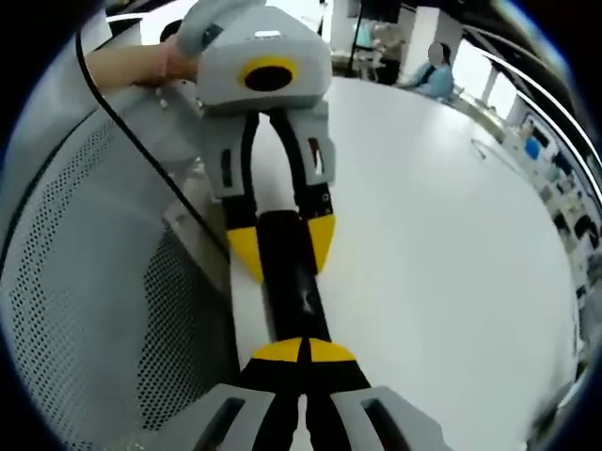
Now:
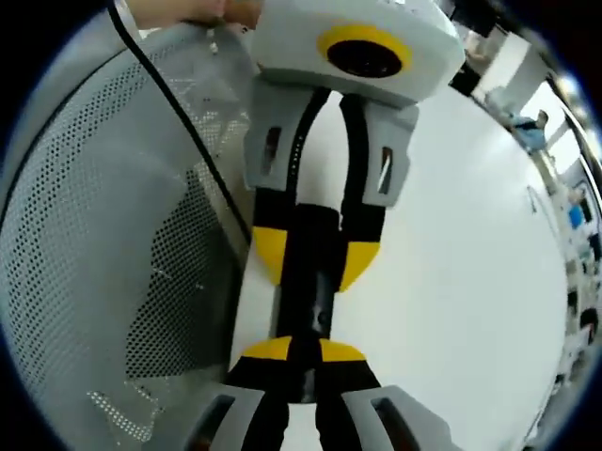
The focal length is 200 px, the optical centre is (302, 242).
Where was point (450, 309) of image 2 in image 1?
[433, 262]
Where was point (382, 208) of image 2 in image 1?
[324, 184]
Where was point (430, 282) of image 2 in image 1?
[402, 244]
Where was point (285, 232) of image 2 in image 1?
[254, 228]
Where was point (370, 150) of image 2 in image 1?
[299, 145]
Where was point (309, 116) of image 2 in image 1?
[249, 136]
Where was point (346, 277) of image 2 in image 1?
[318, 255]
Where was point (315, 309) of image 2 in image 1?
[302, 293]
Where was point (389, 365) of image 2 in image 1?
[395, 328]
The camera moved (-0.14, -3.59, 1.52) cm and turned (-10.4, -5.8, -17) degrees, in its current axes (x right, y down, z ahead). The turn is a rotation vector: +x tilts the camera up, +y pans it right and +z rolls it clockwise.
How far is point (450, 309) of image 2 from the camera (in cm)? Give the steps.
In image 1: (433, 262)
Lens distortion: too large to triangulate
Depth ≈ 15.2 cm
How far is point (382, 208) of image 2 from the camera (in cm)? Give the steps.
In image 1: (324, 184)
Lens distortion: too large to triangulate
Depth ≈ 10.5 cm
